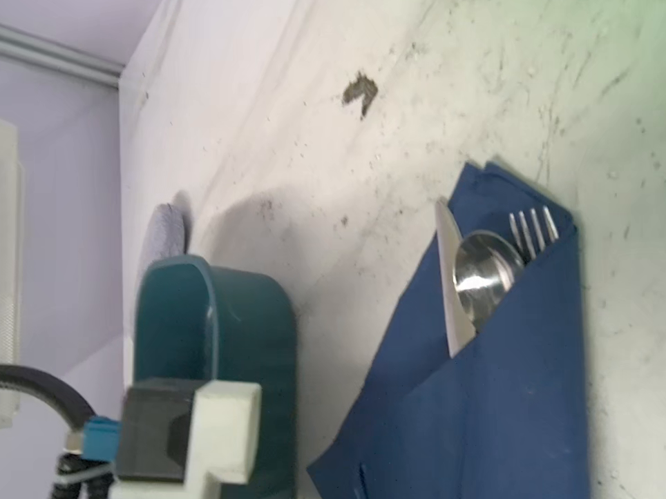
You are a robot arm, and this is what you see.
Point (384, 424) lies at roughly 23.7 cm from the camera.
Point (269, 374) is at a depth of 29.7 cm.
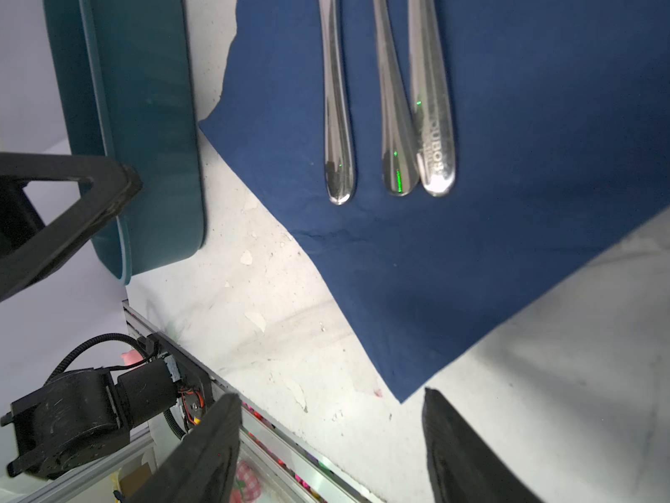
Point (649, 168) lies at roughly 7.0 cm from the camera.
Point (284, 294) is at a depth of 19.0 cm.
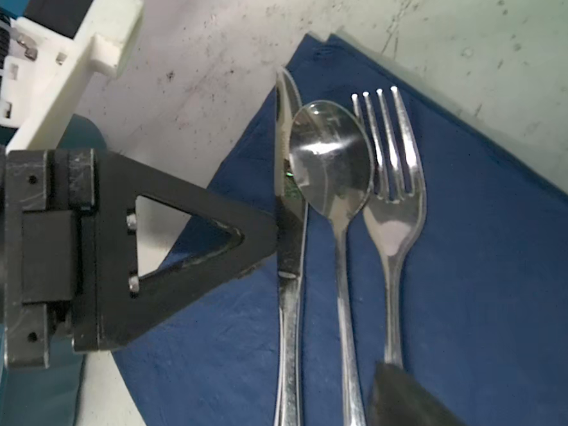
Point (396, 309) lies at roughly 18.3 cm from the camera.
Point (185, 203) is at a depth of 16.6 cm.
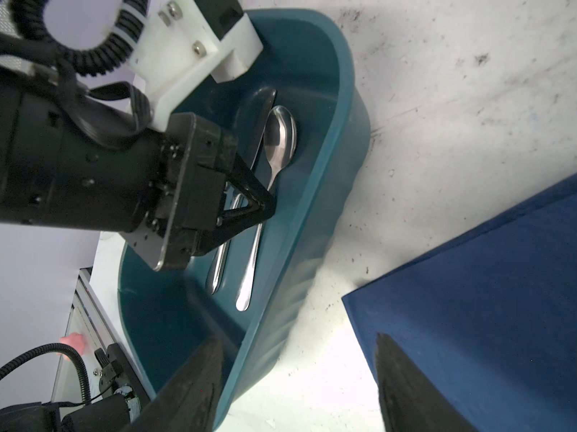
Point (379, 379) lies at roughly 9.3 cm from the camera.
Point (473, 344) is at a depth of 12.0 cm.
